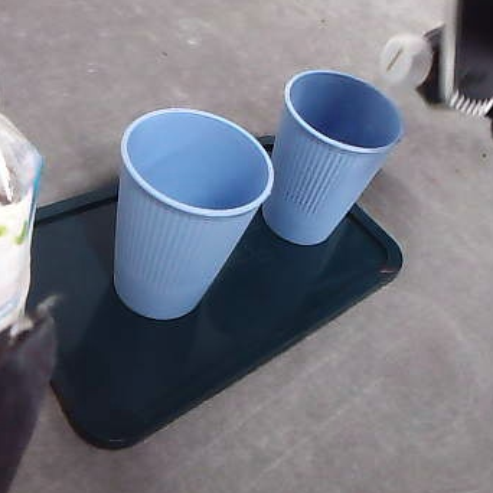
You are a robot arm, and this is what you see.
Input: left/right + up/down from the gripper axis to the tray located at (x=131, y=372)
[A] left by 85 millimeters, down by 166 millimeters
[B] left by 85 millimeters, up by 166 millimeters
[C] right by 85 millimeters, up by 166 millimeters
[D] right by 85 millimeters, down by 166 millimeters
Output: A
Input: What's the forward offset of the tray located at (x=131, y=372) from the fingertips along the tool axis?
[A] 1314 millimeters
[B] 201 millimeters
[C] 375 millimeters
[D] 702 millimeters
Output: B
